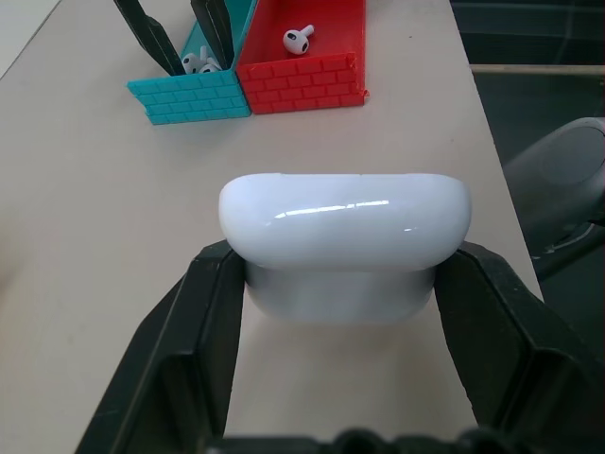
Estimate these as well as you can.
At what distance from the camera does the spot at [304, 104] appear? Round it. 0.22 m, roughly.
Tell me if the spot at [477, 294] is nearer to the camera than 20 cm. Yes.
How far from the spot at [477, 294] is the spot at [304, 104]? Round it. I get 0.18 m.
